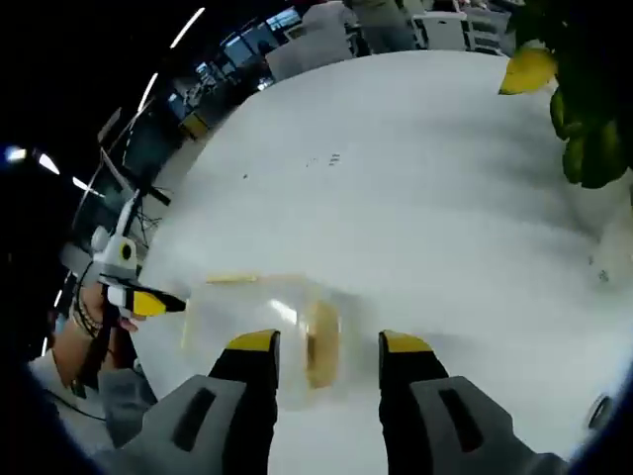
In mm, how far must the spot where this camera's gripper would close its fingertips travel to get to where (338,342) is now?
79

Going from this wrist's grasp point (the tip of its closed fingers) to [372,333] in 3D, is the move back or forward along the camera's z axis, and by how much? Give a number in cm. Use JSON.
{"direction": "forward", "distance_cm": 5.5}

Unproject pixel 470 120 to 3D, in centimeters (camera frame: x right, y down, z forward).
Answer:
(23.0, -19.2, 23.1)

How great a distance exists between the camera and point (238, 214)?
0.36 metres

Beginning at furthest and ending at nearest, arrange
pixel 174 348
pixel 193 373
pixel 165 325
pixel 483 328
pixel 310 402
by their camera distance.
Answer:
pixel 165 325, pixel 174 348, pixel 193 373, pixel 310 402, pixel 483 328

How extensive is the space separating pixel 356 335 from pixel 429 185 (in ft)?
0.61

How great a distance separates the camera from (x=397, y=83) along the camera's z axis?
0.35 meters

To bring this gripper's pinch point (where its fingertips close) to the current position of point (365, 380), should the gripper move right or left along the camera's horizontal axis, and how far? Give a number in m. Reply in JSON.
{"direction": "right", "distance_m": 0.027}

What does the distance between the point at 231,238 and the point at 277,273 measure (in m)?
0.13

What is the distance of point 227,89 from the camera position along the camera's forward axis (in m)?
3.70

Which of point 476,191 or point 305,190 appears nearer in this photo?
point 476,191

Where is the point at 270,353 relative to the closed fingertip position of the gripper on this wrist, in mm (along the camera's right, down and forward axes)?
(-36, -5, -46)

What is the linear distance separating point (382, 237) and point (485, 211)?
124mm

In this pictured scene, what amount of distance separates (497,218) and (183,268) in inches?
21.69

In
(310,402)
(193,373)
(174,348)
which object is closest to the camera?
(310,402)

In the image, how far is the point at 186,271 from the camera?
0.37 metres

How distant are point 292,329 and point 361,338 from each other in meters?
0.08

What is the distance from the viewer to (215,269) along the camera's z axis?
1.069 feet

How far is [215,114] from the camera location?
393.9 centimetres

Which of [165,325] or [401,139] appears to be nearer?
[401,139]

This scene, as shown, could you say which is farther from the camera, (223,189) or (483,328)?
(223,189)

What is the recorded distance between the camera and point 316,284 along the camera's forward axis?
232 millimetres

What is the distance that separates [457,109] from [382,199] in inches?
9.23

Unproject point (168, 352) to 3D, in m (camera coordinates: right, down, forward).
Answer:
(-0.331, 0.236, 0.303)

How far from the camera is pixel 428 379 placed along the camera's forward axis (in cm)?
6.5

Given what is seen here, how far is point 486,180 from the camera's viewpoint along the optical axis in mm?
189

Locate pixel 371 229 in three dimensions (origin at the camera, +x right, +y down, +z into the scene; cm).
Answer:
(5.2, -1.4, 23.2)
